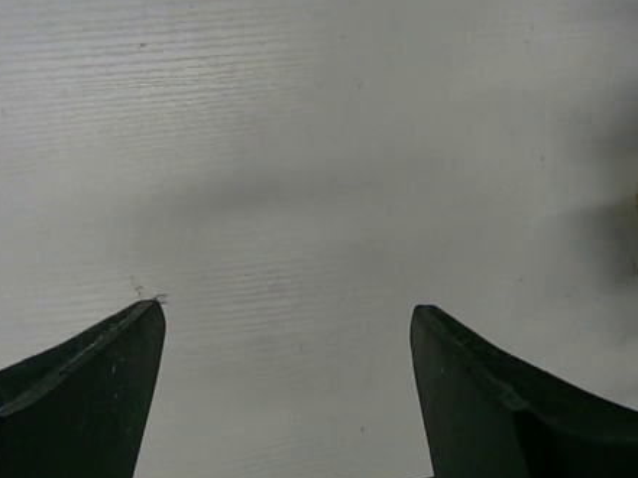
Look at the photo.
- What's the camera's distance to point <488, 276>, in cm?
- 33.7 centimeters
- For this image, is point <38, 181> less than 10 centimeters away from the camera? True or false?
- false
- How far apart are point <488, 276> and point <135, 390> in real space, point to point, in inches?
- 10.0 inches
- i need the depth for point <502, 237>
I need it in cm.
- 33.5 centimeters
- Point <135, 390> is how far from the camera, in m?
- 0.125 meters
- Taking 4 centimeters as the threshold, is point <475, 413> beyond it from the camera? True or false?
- true
